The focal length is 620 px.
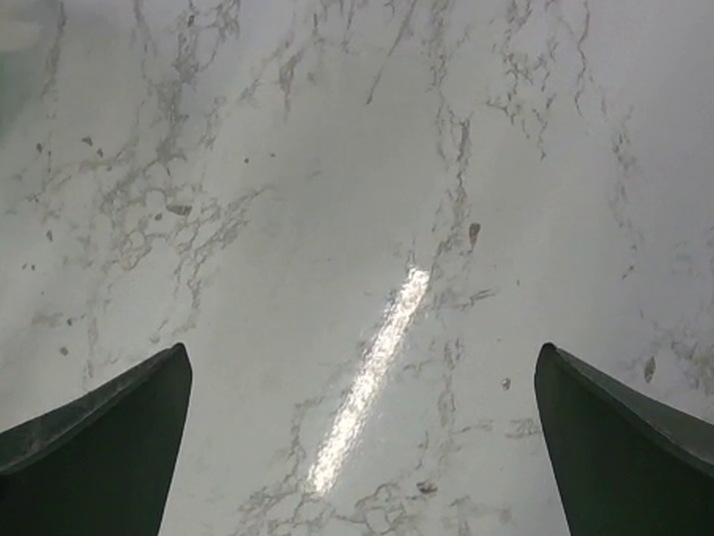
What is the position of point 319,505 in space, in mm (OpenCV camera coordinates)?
(-26, 161, 415)

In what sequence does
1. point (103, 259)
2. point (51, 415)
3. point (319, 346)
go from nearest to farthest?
point (51, 415) → point (319, 346) → point (103, 259)

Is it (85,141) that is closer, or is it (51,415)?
(51,415)

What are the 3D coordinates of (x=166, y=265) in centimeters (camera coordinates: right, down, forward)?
(-15.1, -0.2, 49.3)

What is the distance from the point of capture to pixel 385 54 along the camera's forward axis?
0.426 meters

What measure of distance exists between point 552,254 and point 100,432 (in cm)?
31.0

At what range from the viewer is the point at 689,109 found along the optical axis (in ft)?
1.118

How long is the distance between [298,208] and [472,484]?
220mm

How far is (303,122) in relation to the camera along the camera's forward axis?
449 millimetres

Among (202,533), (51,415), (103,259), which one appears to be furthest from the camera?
(103,259)

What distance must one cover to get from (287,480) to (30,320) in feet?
0.963

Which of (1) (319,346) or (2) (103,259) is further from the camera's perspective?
(2) (103,259)

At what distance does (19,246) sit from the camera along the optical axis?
1.871ft

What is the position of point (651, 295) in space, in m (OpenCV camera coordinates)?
(0.165, 0.015, 0.340)

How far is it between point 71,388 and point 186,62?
0.951 feet

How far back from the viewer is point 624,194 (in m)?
0.351

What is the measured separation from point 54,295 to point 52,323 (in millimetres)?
25

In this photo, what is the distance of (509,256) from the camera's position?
0.376m

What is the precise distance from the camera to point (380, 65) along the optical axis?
0.427 metres

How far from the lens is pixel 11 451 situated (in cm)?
8.7

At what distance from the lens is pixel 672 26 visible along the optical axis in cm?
34.9

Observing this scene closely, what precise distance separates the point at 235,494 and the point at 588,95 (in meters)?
0.359

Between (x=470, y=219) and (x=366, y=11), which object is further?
(x=366, y=11)
